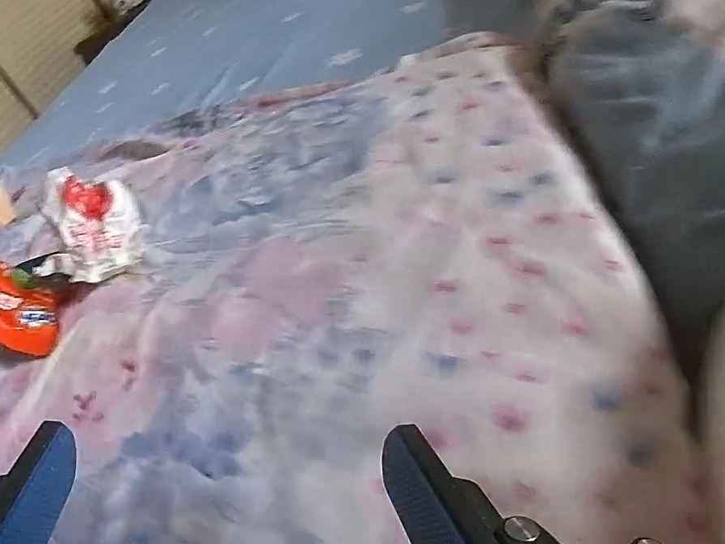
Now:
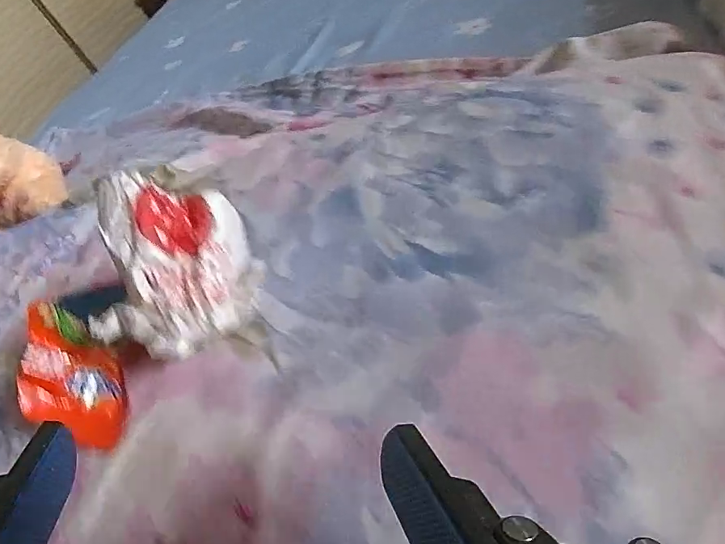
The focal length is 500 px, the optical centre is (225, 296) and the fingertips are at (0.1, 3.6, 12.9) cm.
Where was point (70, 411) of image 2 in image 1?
[20, 331]
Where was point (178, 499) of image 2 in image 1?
[89, 369]
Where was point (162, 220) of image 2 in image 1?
[81, 197]
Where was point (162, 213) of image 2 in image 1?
[81, 193]
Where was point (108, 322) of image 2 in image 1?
[46, 265]
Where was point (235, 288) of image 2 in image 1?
[129, 241]
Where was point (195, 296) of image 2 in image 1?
[102, 243]
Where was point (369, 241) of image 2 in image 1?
[215, 205]
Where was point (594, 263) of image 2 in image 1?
[350, 191]
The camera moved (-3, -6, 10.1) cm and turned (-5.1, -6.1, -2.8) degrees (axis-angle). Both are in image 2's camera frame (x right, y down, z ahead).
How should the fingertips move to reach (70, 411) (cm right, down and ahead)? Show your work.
Same point in image 1: (20, 331)
Lens distortion: small
Corrected for the turn = (20, 331) rotated by (5.1, 6.1, 2.8) degrees = (80, 278)
Disparity in y = 278 - 411 = -133 px
Pixels from centre = 278 - 296 = -18 px
Depth = (focal length * move down - pixels from centre * move ahead) / disparity = (500 * (-6) - (-18) * 10.1) / (-133) = (-3000 - (-181.8)) / (-133) = -2818.2 / (-133) = 21.2 cm
Right of the camera ~ -6.9 cm
Down from the camera ~ 5.2 cm
From the fingertips = (right, down, depth) - fingertips = (-6.9, 5.2, 21.2) - (0.1, 3.6, 12.9) = (-7.0, 1.6, 8.3) cm
Is that point where the fingertips would close? no
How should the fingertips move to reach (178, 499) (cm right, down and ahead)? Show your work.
Same point in image 1: (89, 369)
Lens distortion: small
Corrected for the turn = (89, 369) rotated by (5.1, 6.1, 2.8) degrees = (143, 318)
Disparity in y = 318 - 499 = -181 px
Pixels from centre = 318 - 296 = 22 px
Depth = (focal length * move down - pixels from centre * move ahead) / disparity = (500 * (-6) - 22 * 10.1) / (-181) = (-3000 - 222.2) / (-181) = -3222.2 / (-181) = 17.8 cm
Right of the camera ~ -1.8 cm
Down from the camera ~ 7.7 cm
From the fingertips = (right, down, depth) - fingertips = (-1.8, 7.7, 17.8) - (0.1, 3.6, 12.9) = (-1.9, 4.1, 4.9) cm
Is that point where the fingertips would close? no
